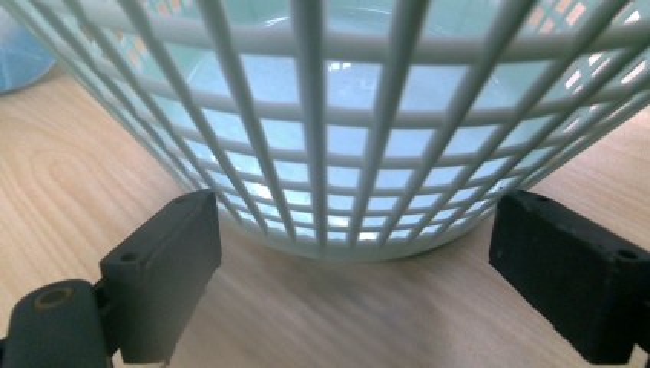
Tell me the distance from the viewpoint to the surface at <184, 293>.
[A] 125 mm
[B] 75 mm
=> [B] 75 mm
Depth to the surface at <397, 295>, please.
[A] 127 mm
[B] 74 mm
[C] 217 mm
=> [A] 127 mm
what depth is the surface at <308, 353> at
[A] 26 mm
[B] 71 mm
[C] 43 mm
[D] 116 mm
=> [D] 116 mm
